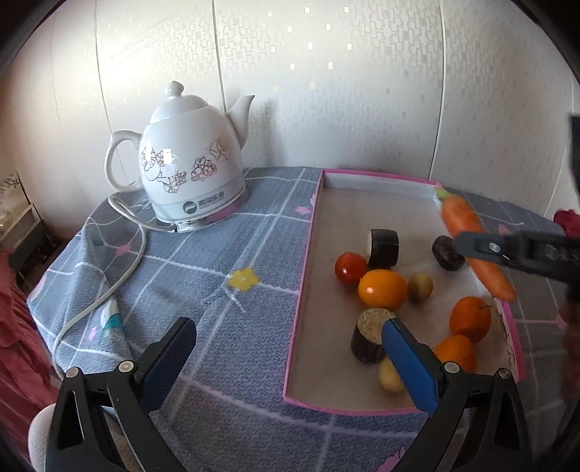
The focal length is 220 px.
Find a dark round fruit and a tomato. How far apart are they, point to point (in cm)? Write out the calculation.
Dark round fruit: pixel (452, 261), depth ≈ 17.7 cm
Tomato: pixel (349, 266), depth ≈ 17.7 cm
Gap in the image plane ≈ 11.3 cm
Depth gap = 17.7 − 17.7 = 0.0 cm
Total distance = √(gap in the image plane² + depth gap²) = √(11.3² + 0.0²) = 11.3 cm
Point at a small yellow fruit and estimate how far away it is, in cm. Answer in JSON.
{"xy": [419, 285], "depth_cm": 15.7}
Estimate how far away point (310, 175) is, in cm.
35.7
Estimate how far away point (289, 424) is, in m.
0.11
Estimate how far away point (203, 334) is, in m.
0.16
